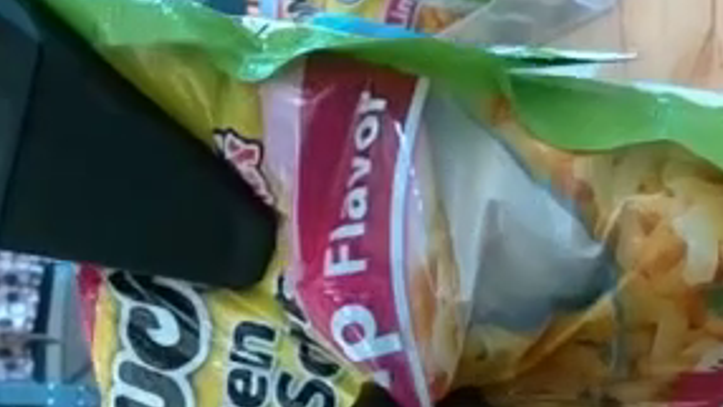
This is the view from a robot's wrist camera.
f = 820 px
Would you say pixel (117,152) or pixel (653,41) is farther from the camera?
Between pixel (117,152) and pixel (653,41), the greater distance from the camera belongs to pixel (653,41).
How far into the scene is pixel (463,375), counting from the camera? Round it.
Pixel (463,375) sits 10 cm from the camera.
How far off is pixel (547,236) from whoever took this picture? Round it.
Pixel (547,236) appears at a camera distance of 10 cm.
